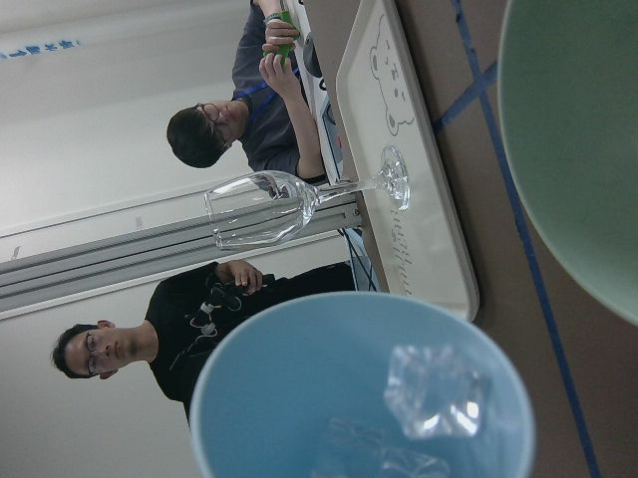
Operator: Answer this for the image: pixel (634, 434) closer to the camera than pixel (446, 399)?
Robot: no
Operator: Tell me whether pixel (579, 447) is closer to the camera than pixel (61, 275).
Robot: yes
Operator: Depth to pixel (53, 141), please.
Robot: approx. 249.9 cm
